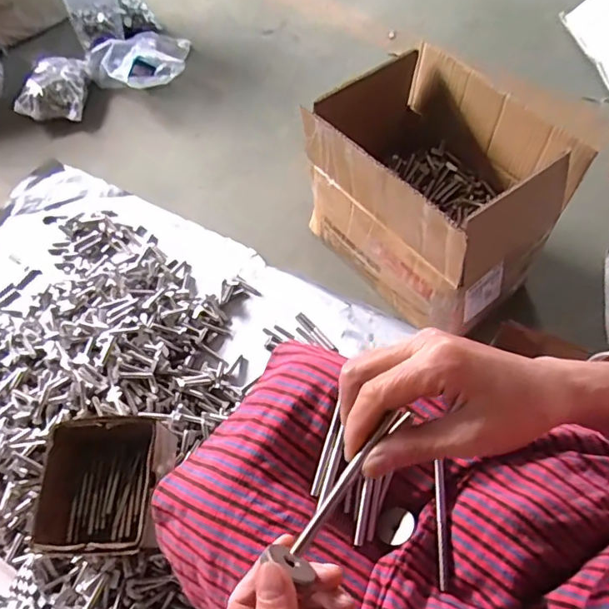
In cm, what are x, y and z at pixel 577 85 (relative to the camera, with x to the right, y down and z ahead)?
(61.1, -48.1, 116.7)

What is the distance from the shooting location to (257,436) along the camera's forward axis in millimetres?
379

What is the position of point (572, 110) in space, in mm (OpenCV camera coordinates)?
(623, -442, 1207)

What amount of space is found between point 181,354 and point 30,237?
0.45 m

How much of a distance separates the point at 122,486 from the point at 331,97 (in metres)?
0.62

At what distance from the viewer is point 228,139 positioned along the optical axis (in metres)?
1.11

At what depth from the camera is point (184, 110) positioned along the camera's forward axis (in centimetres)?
122.9

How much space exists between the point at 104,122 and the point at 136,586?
1.03 meters

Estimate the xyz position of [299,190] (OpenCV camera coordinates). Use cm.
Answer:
(-0.7, -22.0, 104.0)

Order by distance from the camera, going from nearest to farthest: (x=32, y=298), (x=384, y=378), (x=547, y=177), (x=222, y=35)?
(x=384, y=378), (x=547, y=177), (x=32, y=298), (x=222, y=35)

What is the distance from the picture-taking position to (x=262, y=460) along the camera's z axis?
36.8 cm

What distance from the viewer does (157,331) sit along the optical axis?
2.759 ft

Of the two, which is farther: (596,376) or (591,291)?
(591,291)

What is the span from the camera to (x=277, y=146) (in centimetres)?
108.6

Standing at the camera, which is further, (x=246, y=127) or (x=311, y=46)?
(x=311, y=46)

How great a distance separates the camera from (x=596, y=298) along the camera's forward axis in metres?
0.86

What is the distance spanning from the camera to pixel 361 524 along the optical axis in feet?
1.18

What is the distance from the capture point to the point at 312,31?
4.661ft

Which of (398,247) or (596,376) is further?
(398,247)

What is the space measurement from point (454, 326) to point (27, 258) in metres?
0.81

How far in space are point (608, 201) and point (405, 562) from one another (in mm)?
903

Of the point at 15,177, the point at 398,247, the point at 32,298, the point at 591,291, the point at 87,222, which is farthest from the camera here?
the point at 15,177
